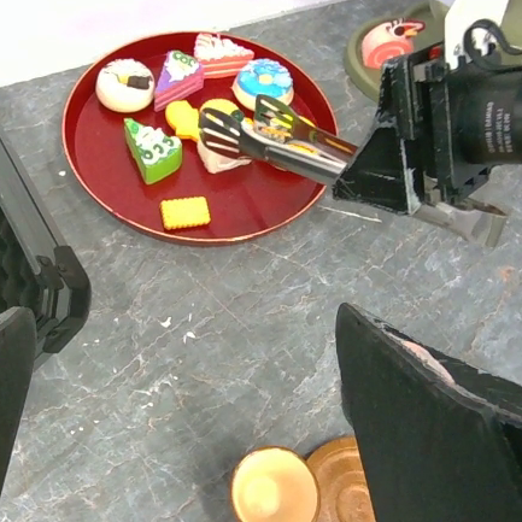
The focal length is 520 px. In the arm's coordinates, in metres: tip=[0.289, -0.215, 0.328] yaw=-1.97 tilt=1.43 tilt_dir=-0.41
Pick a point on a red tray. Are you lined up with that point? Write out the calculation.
Red tray: at (258, 197)
Where the gripper would land if lowered vertically: (163, 482)
Error right in the picture ≈ 0.095 m
Error up in the picture ≈ 0.279 m
Picture right, in the arm's axes = (cos(yaw), sin(yaw)) = (cos(-1.97), sin(-1.97)) = (-0.389, -0.921)
Picture up, in the arm's axes = (-sin(yaw), cos(yaw)) = (0.921, -0.389)
Move = error right · picture right + error up · picture up = 0.095 · (-0.389, -0.921) + 0.279 · (0.921, -0.389) = (0.220, -0.196) m
Goal = tip + move = (0.289, -0.215) + (0.220, -0.196) = (0.509, -0.411) m
Distance to move = √(0.220² + (-0.196)²) = 0.295 m
Lined up (within 0.02 m)? 0.295 ≥ 0.02, so no
